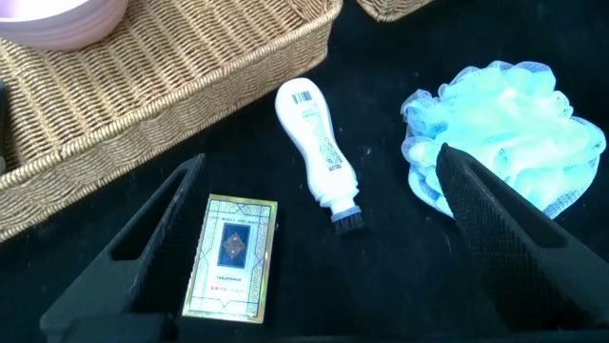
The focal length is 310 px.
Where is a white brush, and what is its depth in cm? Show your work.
Location: (319, 152)
Edge pixels: (290, 81), (345, 216)
Size in the image = √((345 - 290)² + (216 - 81)²) = 146 px
Physical size ≈ 13.4 cm
Depth = focal length × physical size / size in the image = 310 × 13.4 / 146 = 28.5 cm
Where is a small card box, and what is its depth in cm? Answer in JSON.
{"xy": [233, 255], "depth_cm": 24.6}
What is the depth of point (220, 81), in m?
0.26
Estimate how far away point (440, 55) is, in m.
0.36
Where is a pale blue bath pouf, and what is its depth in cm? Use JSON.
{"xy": [504, 133], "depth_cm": 21.9}
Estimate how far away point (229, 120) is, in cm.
30.8
